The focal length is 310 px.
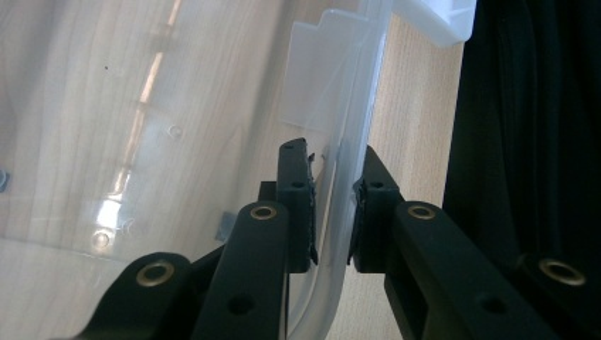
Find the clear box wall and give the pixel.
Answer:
[353, 114]

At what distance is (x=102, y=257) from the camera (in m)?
0.155

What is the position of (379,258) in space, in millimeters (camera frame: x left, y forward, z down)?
(-19, 72, 21)

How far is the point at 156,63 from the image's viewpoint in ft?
0.559

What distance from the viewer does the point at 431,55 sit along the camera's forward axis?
0.192 meters

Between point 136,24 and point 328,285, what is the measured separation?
0.178m

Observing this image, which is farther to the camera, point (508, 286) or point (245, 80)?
point (245, 80)

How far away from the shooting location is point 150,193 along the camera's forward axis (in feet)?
0.529

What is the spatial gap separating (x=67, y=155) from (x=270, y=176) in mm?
106

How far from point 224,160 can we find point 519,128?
0.185m

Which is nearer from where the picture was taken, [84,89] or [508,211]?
[84,89]

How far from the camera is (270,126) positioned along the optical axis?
174mm

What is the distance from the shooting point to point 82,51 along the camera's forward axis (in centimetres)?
16.6

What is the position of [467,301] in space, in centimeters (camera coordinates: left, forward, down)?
(-2.4, 4.5, 1.9)

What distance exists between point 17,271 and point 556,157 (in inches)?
11.70

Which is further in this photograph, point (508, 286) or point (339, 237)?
point (339, 237)

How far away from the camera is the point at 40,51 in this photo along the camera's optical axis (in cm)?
16.4

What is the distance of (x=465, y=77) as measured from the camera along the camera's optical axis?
0.209 metres
